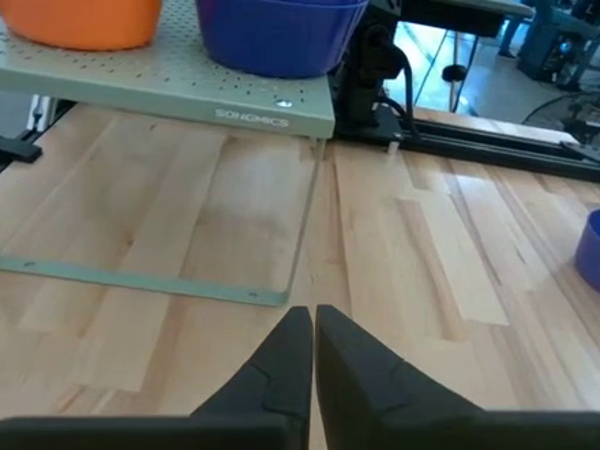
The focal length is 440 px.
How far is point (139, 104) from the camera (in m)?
0.249
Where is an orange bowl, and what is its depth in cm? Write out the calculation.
Location: (78, 25)
Edge pixels: (7, 25), (156, 25)
Span in the image = 156 - 7 = 149 px
True span ≈ 9.0 cm
Distance = focal length · true span / span in the image = 440 · 9.0 / 149 = 26.6 cm
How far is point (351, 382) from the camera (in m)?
0.074
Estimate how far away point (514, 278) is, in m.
0.419
